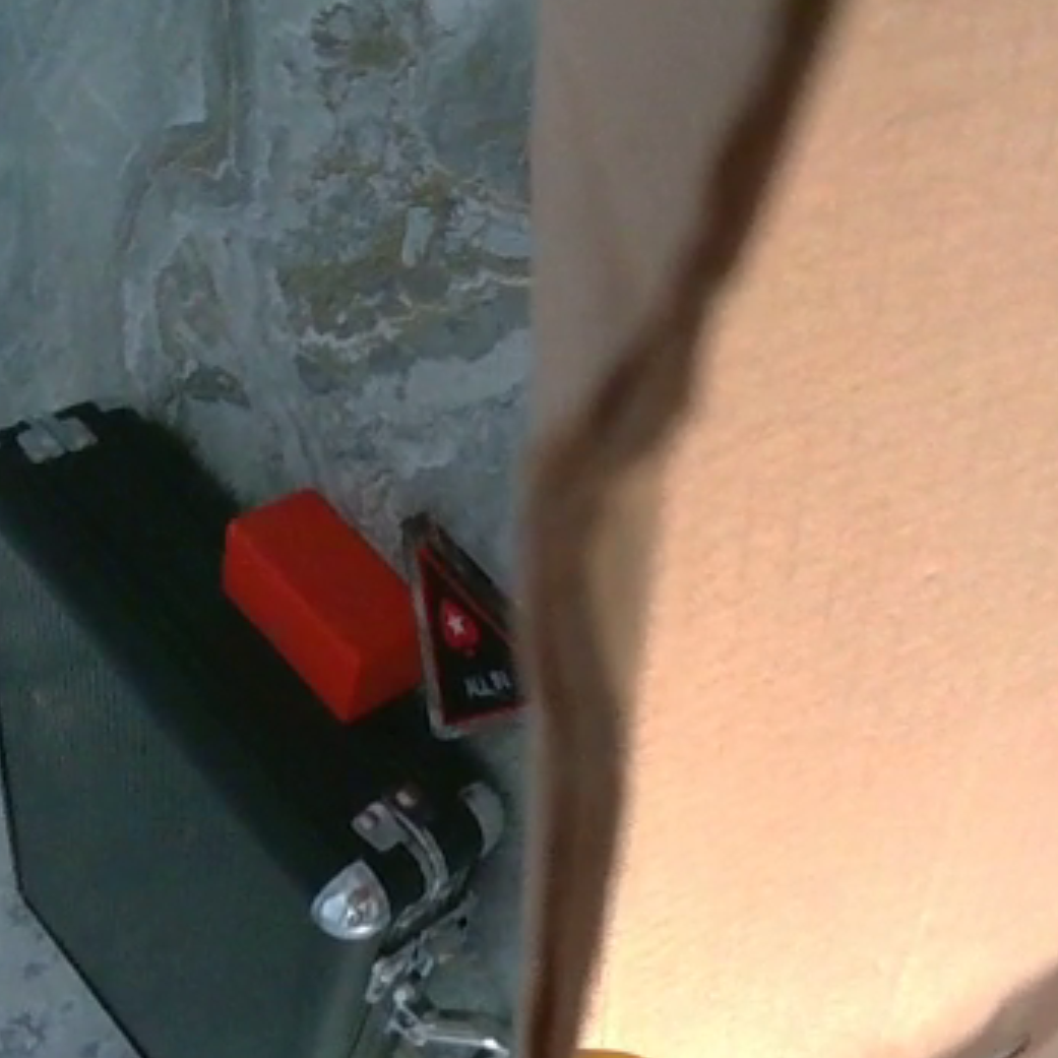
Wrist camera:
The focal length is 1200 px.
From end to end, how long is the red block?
roughly 6.8 cm
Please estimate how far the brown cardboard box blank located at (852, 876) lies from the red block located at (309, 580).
roughly 22.6 cm
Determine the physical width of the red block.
roughly 3.8 cm
